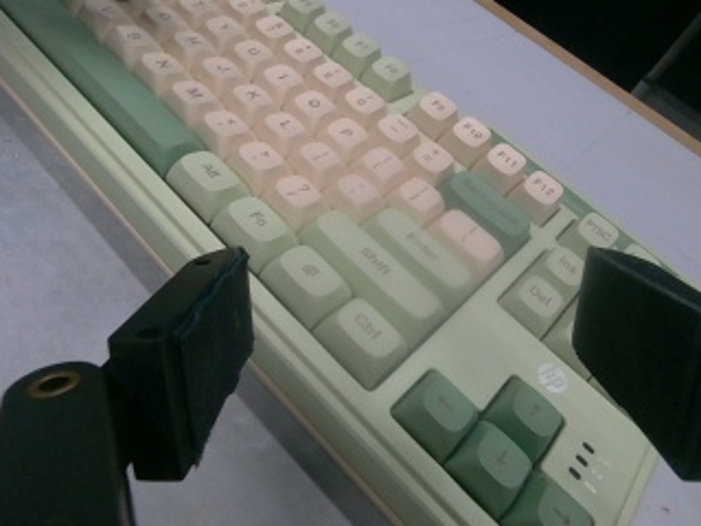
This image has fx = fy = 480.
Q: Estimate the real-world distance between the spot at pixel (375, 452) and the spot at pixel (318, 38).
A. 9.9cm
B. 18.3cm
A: B
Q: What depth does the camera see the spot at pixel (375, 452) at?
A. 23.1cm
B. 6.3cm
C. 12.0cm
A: C
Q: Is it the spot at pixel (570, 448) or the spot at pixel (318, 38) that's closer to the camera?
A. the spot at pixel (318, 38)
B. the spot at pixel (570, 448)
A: B
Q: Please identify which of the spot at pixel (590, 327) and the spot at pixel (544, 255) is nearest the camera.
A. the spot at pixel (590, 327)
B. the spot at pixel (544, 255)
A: A
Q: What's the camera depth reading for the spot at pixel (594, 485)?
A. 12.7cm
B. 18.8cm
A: A
